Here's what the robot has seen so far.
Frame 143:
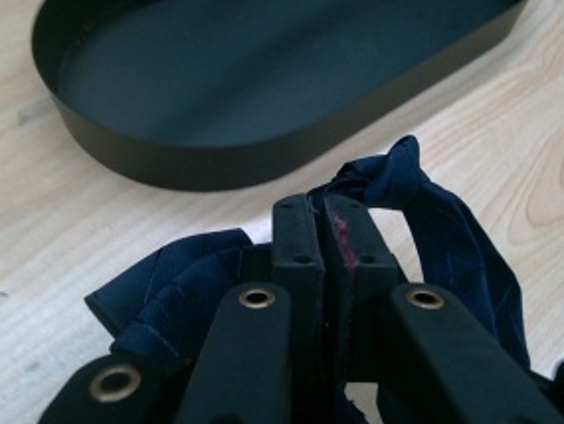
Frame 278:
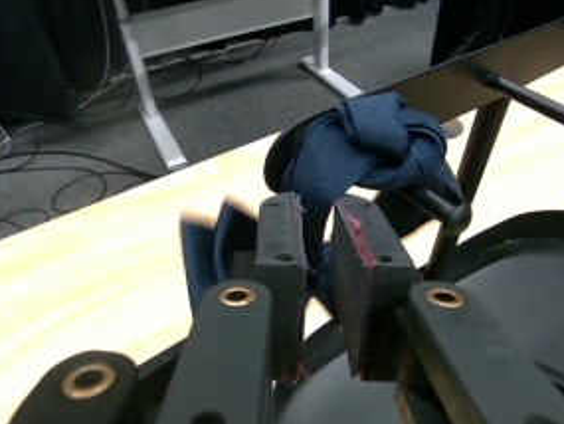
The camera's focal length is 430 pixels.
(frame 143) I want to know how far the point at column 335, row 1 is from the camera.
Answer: 26 cm or so.
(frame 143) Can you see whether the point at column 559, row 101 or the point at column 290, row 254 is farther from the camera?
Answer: It's the point at column 559, row 101.
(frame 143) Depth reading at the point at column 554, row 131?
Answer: 22 cm, roughly.
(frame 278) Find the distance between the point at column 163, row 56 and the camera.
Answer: Its depth is about 187 cm.
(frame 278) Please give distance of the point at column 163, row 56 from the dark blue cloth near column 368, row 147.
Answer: Roughly 197 cm in a straight line.
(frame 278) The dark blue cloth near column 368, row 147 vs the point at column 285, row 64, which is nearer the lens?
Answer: The dark blue cloth near column 368, row 147 is closer to the camera.
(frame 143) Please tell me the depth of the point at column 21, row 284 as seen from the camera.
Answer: It's roughly 16 cm from the lens.
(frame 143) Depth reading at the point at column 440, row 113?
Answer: It's about 22 cm away.
